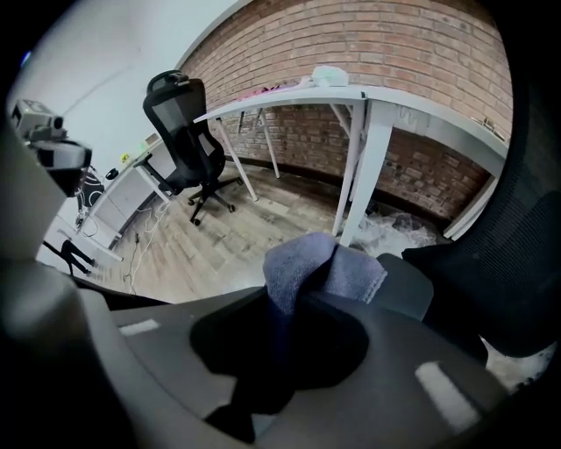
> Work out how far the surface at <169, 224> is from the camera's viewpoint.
48.6 in
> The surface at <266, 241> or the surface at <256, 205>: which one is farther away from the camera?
the surface at <256, 205>
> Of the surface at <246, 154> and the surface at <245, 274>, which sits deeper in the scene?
the surface at <246, 154>
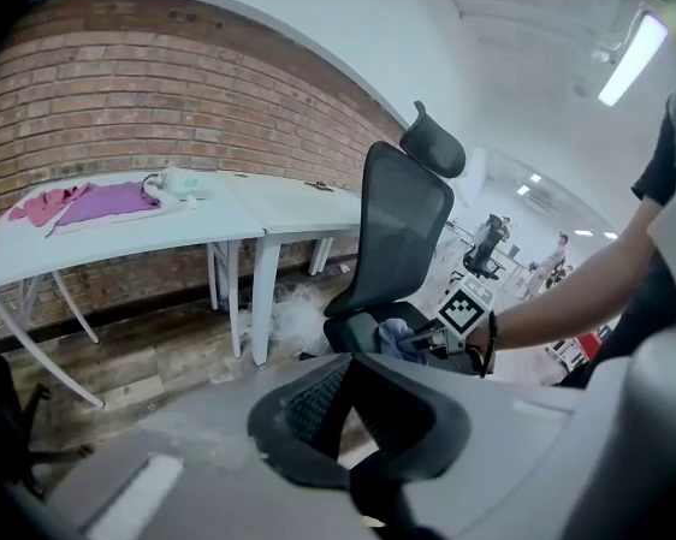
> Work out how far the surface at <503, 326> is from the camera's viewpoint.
8.4 in
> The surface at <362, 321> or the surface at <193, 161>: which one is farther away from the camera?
the surface at <193, 161>
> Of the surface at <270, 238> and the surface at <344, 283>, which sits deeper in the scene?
the surface at <344, 283>
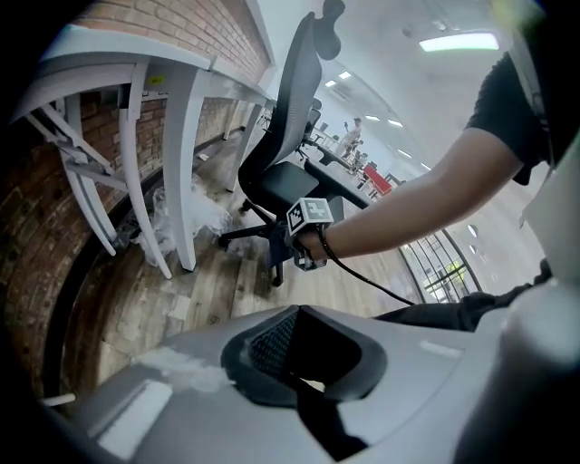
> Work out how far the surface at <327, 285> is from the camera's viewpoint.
37.7 in
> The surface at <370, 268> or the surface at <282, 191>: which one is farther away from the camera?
the surface at <370, 268>
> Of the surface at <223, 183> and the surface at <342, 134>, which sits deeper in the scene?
the surface at <342, 134>
